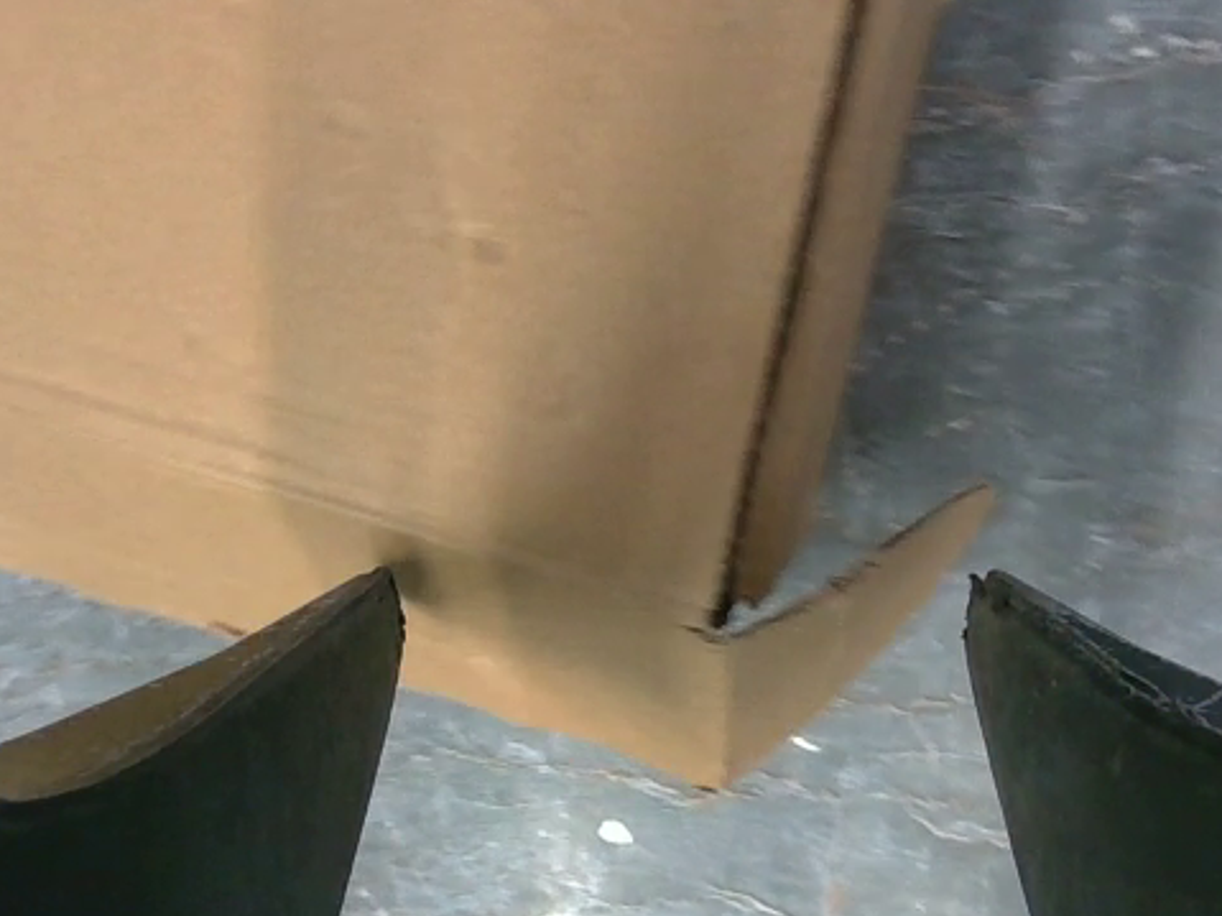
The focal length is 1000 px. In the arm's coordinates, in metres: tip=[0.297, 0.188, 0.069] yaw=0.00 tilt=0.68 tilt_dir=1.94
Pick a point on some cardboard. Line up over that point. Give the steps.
Cardboard: at (343, 225)
Spot straight below the gripper: (678, 598)
Error right in the image ≈ -0.044 m
Error up in the image ≈ 0.054 m
Image right, in the arm's axes = (cos(yaw), sin(yaw)) = (cos(0.00), sin(0.00)) = (1.000, 0.000)
Image up, in the arm's axes = (-sin(yaw), cos(yaw)) = (0.000, 1.000)
Move = error right × image right + error up × image up = -0.044 × (1.000, 0.000) + 0.054 × (0.000, 1.000) = (-0.044, 0.054) m
Goal = tip + move = (0.297, 0.188) + (-0.044, 0.054) = (0.253, 0.242) m
Length of the move = √((-0.044)² + 0.054²) = 0.070 m
Lined up already (within 0.02 m)? 0.070 ≥ 0.02, so no
